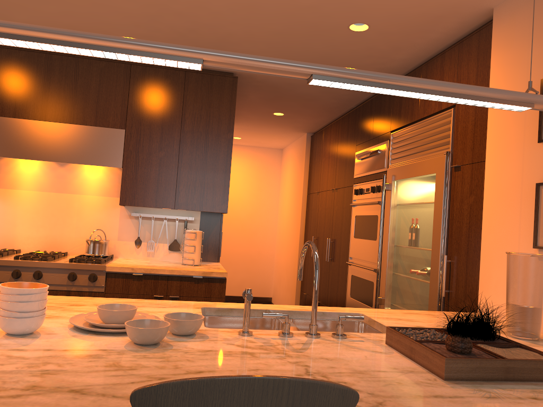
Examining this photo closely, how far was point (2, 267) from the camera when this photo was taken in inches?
131

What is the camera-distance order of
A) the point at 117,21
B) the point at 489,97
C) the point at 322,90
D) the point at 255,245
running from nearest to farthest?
1. the point at 489,97
2. the point at 117,21
3. the point at 322,90
4. the point at 255,245

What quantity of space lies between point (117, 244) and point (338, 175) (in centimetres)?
242

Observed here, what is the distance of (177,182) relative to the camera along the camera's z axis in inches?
154

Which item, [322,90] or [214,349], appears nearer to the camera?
[214,349]

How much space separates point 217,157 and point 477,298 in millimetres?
2309

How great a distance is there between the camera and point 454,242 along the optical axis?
2872mm

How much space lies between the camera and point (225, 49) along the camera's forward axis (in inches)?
139

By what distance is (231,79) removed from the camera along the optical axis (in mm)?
4033

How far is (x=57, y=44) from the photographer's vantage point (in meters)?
1.49

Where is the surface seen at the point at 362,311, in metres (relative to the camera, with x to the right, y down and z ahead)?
(0.45, 0.53, 2.30)

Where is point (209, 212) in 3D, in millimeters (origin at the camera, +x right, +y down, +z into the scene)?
(-582, 82, 4391)

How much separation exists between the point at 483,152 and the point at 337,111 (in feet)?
8.60

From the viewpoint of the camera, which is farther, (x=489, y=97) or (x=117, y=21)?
(x=117, y=21)

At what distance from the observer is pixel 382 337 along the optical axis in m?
1.76

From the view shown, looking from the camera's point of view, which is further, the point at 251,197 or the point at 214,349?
the point at 251,197

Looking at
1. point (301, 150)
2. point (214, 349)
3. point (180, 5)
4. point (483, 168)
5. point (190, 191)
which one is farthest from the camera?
point (301, 150)

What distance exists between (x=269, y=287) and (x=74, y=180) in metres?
4.50

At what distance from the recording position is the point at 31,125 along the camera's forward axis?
372cm

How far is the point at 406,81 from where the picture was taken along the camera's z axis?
169 centimetres

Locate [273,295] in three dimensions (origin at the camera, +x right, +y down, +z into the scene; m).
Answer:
(0.03, 1.53, 7.82)

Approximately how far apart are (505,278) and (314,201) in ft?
12.4

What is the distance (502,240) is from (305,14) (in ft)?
5.62
